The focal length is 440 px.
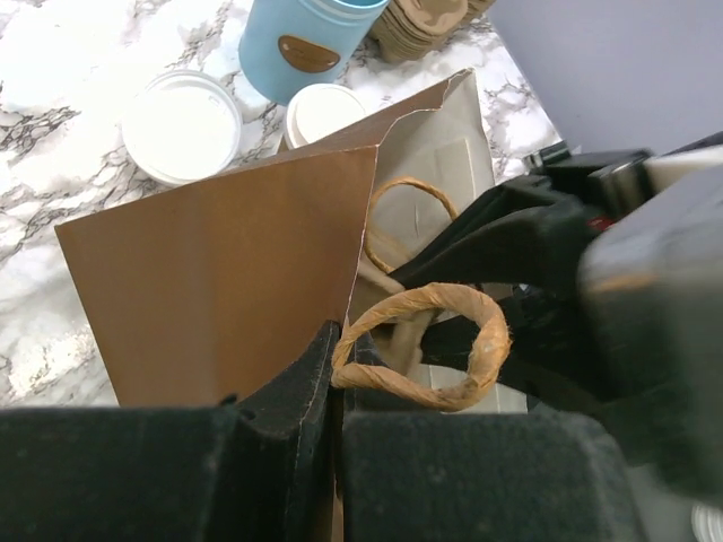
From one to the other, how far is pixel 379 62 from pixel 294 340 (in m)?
0.478

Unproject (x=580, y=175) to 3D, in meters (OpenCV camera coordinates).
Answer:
(0.073, -0.034, 0.150)

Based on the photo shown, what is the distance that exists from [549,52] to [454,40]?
160mm

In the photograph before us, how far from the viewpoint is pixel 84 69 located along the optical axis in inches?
15.56

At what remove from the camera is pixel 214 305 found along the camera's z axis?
0.652 ft

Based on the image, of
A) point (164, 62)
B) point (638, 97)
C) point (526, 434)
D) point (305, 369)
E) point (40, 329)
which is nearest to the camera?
point (526, 434)

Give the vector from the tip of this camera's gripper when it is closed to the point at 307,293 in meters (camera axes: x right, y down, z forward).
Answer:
(-0.014, -0.013, 0.013)

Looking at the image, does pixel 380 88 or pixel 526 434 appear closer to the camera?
pixel 526 434

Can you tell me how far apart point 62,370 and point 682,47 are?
2.498 ft

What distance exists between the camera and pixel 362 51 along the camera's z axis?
0.538 metres

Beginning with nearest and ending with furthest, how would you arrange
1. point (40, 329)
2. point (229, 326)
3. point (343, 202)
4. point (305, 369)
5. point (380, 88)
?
point (305, 369) < point (343, 202) < point (229, 326) < point (40, 329) < point (380, 88)

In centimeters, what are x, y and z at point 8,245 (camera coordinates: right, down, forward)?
(-28.3, -2.5, 34.8)

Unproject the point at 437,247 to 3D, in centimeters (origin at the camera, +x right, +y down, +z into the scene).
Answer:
(2.9, -1.1, 17.3)

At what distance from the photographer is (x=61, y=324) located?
1.163 feet

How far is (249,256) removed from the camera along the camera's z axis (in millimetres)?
179

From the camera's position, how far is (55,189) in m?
0.369

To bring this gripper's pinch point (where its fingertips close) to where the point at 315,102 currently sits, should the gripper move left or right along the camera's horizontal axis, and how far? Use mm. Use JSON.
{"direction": "left", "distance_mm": 36}

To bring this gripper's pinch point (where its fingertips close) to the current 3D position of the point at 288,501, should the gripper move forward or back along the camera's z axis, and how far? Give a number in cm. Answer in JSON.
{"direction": "back", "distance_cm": 9.3}

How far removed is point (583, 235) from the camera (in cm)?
11.3

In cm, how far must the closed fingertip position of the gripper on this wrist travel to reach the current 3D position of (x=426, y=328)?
5.2

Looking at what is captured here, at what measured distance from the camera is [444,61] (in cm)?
59.7

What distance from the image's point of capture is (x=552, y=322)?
0.505ft

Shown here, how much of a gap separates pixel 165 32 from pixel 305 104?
0.605 ft

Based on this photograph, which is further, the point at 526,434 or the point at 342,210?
the point at 342,210

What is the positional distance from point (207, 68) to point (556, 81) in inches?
20.46

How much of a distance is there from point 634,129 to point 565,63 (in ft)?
0.460

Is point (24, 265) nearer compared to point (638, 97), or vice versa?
point (24, 265)
